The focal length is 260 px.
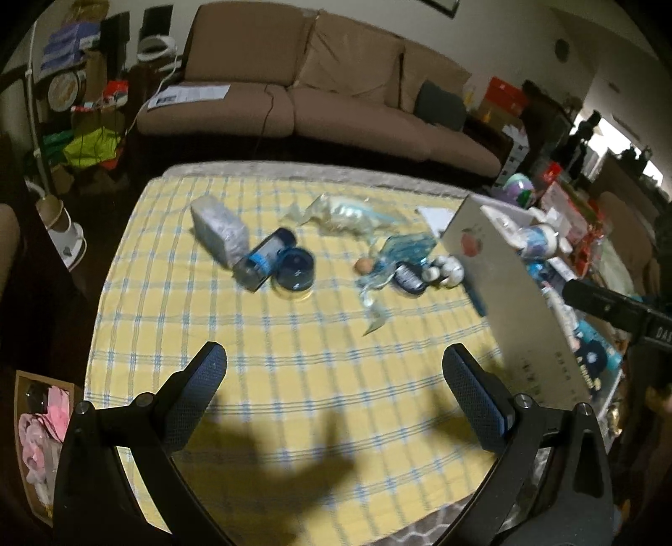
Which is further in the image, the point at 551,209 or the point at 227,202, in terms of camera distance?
the point at 551,209

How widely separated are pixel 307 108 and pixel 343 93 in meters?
0.449

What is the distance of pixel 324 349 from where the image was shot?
0.853 ft

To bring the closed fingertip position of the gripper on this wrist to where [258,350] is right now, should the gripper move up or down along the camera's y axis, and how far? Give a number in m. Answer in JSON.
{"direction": "down", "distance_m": 0.043}

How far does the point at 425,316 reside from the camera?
1.065ft

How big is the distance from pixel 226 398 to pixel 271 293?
0.128 meters

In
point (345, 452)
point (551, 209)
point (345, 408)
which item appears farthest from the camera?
point (551, 209)

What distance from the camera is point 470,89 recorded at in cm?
148.0

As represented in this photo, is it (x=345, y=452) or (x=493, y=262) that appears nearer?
(x=345, y=452)

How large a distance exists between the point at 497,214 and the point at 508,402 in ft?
1.373

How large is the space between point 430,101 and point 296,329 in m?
1.555

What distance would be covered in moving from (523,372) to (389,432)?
0.714 ft

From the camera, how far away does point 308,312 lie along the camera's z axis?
0.285 m

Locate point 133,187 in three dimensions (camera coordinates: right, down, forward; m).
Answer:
(-0.864, -0.363, 0.832)

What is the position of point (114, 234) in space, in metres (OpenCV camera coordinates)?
(-0.906, -0.156, 0.782)

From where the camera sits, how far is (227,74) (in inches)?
38.13

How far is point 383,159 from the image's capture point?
1.014 meters

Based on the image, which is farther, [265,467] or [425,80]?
[425,80]

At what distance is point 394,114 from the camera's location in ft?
3.609

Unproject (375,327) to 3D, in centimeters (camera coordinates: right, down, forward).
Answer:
(4.8, 6.4, 29.2)

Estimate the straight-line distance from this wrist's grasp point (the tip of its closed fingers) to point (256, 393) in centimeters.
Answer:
13.2

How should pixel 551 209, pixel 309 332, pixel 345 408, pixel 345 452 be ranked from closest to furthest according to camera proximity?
pixel 345 452, pixel 345 408, pixel 309 332, pixel 551 209

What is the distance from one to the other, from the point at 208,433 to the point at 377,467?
0.511 feet

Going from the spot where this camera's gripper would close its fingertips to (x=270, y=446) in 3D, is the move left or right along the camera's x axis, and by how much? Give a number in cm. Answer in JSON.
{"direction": "left", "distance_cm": 5.4}

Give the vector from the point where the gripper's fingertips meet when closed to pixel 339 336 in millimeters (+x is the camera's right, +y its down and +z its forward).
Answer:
(7, 35, 144)

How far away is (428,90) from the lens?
3.876ft

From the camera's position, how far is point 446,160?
43.53 inches
